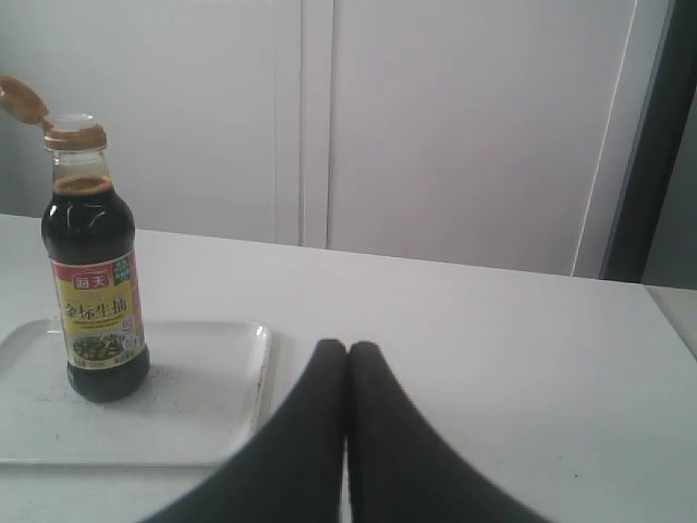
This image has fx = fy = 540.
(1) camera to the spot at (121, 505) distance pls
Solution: roughly 14.7 in
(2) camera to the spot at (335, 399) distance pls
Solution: roughly 3.5 in
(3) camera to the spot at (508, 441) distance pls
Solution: roughly 17.4 in
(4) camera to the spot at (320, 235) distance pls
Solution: roughly 49.9 in
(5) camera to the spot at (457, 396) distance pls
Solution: roughly 19.4 in
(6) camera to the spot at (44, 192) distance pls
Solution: roughly 53.9 in
